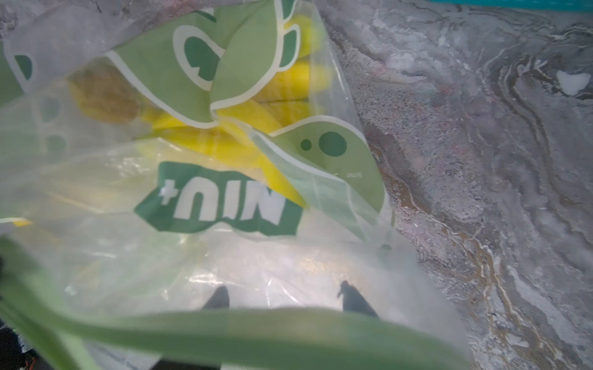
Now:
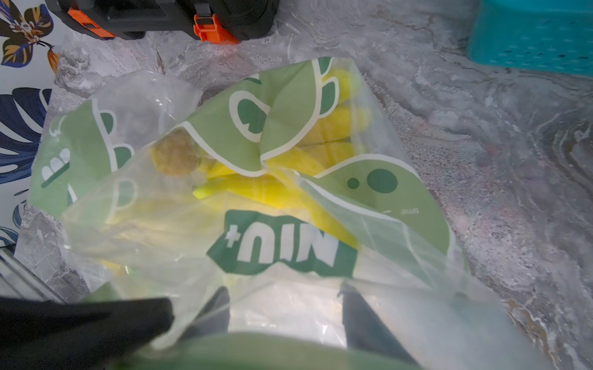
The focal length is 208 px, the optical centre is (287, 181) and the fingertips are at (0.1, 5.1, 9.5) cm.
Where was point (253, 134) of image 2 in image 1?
[204, 80]
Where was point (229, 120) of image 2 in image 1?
[173, 59]
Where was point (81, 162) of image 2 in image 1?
out of view
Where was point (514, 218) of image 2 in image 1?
[464, 154]
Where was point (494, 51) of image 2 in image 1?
out of view
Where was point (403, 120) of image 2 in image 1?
[362, 65]
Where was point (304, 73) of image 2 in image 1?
[265, 14]
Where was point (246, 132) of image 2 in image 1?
[196, 77]
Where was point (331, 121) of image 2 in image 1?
[290, 76]
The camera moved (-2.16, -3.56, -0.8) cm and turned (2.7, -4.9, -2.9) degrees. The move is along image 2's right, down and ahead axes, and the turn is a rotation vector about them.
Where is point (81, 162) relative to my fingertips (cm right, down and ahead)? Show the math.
In image 1: out of view, so can't triangulate
Depth by eye ≈ 22.1 cm
Right of the camera ≈ -21.9 cm
Down from the camera ≈ -1.8 cm
Offset = (right, down, depth) - fingertips = (-21.9, -1.8, 22.1) - (0.1, 5.1, 9.5) = (-22.0, -6.9, 12.6) cm
Between the fingers? no
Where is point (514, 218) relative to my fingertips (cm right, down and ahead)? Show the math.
In image 1: (464, 154)
Lens distortion: small, but non-square pixels can throw off triangulation
Depth by eye ≈ 18.0 cm
Right of the camera ≈ 19.7 cm
Down from the camera ≈ 3.0 cm
Offset = (right, down, depth) - fingertips = (19.7, 3.0, 18.0) - (0.1, 5.1, 9.5) = (19.6, -2.1, 8.5) cm
Between the fingers? no
